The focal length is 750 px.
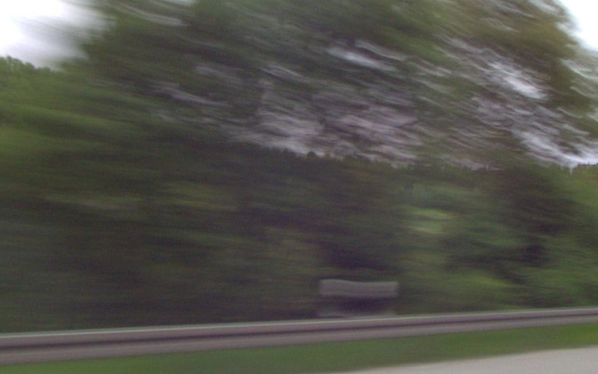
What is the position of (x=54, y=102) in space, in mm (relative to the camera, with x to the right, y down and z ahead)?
(-4266, -1395, 13418)

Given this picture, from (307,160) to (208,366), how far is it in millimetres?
11221

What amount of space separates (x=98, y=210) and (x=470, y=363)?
7.48 m

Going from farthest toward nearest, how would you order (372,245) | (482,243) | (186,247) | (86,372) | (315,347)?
1. (482,243)
2. (372,245)
3. (186,247)
4. (315,347)
5. (86,372)

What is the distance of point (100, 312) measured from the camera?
47.7 ft

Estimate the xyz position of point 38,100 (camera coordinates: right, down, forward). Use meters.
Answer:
(-4.53, -1.42, 13.42)

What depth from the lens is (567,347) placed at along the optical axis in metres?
14.7

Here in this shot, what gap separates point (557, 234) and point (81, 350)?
733 inches

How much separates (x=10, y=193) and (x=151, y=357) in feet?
16.4

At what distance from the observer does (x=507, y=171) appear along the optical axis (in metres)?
27.3

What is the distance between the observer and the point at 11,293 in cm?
1425

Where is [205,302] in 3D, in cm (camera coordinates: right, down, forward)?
(-210, 250, 1680)

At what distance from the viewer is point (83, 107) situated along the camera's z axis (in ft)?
46.1

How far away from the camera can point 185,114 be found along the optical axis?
16.2 metres

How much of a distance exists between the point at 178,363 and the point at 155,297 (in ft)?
12.9

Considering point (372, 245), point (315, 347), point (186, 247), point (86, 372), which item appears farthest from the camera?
point (372, 245)

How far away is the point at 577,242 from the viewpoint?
2379cm

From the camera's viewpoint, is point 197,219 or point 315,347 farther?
point 197,219

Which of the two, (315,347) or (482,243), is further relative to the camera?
(482,243)

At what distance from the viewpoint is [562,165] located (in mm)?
24406

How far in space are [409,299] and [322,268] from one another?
232 centimetres

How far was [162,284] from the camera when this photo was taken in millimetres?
15453

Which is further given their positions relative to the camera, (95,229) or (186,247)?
(186,247)
